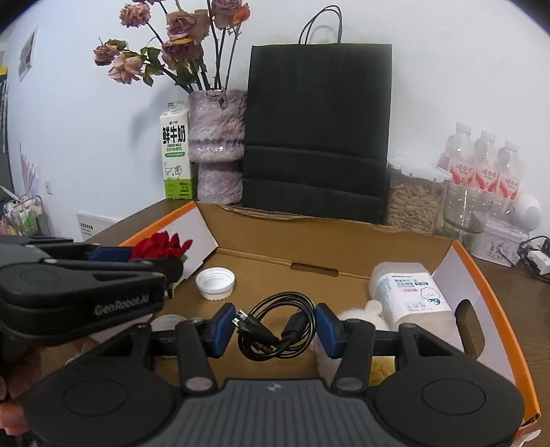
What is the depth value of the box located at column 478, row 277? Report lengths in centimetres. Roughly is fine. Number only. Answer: 18
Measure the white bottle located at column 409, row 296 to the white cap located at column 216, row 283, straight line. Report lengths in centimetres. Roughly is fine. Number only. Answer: 19
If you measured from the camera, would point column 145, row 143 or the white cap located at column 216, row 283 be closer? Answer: white cap located at column 216, row 283
